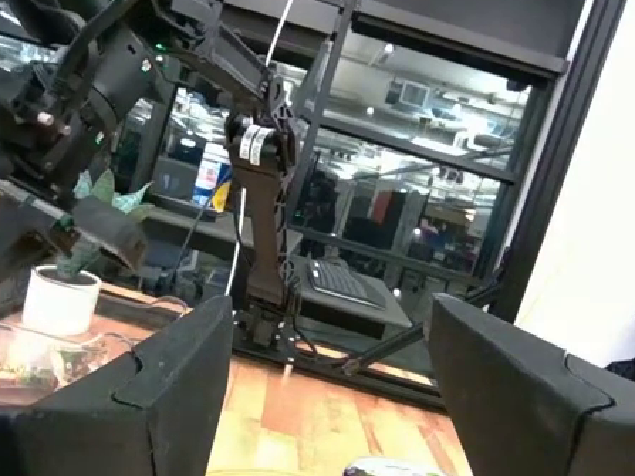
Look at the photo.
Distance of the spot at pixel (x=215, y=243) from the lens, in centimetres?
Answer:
107.4 centimetres
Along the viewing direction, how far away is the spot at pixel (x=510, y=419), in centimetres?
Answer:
7.3 centimetres
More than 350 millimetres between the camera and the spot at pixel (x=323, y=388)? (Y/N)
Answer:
Y
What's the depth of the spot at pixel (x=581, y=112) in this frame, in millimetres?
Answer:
751 millimetres
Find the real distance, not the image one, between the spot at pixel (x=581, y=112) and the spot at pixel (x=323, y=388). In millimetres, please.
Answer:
591 millimetres
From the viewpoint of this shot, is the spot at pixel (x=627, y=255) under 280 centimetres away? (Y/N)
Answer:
N
